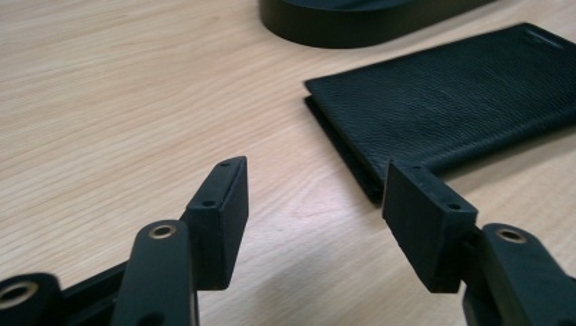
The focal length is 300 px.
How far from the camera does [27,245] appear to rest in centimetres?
13.5

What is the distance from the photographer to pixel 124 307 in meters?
0.05

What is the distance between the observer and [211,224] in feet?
0.24

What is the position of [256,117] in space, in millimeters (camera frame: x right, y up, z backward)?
(-20, 29, -188)

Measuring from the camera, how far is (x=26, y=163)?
0.546 feet

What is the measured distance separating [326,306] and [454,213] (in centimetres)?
6.9

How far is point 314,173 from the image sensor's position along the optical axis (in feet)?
0.52

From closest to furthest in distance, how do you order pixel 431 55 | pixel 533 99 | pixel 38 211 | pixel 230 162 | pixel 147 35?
1. pixel 230 162
2. pixel 38 211
3. pixel 533 99
4. pixel 431 55
5. pixel 147 35

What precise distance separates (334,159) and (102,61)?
8.08 inches

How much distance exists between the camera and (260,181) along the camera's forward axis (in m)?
0.16

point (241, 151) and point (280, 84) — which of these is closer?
point (241, 151)

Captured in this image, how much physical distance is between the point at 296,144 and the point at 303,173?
0.070 ft

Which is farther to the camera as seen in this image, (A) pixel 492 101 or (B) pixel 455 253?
(A) pixel 492 101

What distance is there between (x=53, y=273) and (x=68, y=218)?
28mm

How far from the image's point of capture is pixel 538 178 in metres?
0.15

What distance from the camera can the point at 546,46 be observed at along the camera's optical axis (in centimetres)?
20.4

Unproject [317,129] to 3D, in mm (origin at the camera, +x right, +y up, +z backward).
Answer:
(18, 20, -179)

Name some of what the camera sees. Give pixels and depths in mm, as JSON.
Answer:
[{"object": "wallet", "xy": [448, 102], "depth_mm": 172}]
